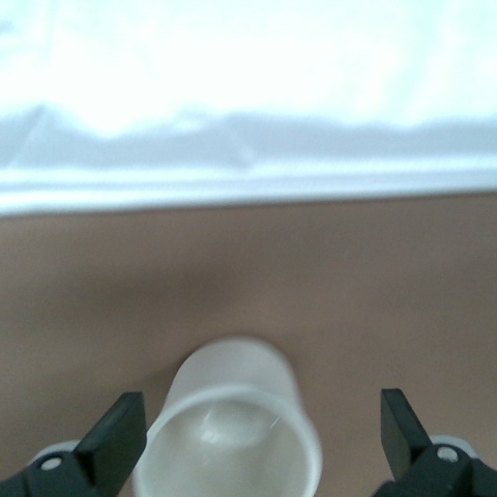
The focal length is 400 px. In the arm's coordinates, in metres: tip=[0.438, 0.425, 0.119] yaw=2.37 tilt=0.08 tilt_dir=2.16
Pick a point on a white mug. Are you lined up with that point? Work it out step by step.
White mug: at (232, 434)
Spot straight below the gripper: (261, 313)
Gap right in the picture ≈ -0.022 m
Gap up in the picture ≈ -0.086 m
Picture right, in the arm's axes = (cos(yaw), sin(yaw)) = (cos(2.37), sin(2.37)) = (-0.717, 0.697)
Picture up, in the arm's axes = (-sin(yaw), cos(yaw)) = (-0.697, -0.717)
Move = gap right × picture right + gap up × picture up = -0.022 × (-0.717, 0.697) + (-0.086) × (-0.697, -0.717) = (0.076, 0.046) m
New position = tip + move = (0.438, 0.425) + (0.076, 0.046) = (0.514, 0.471) m
Length of the move = √(0.076² + 0.046²) = 0.089 m
Lined up (within 0.02 m)? 0.089 ≥ 0.02, so no
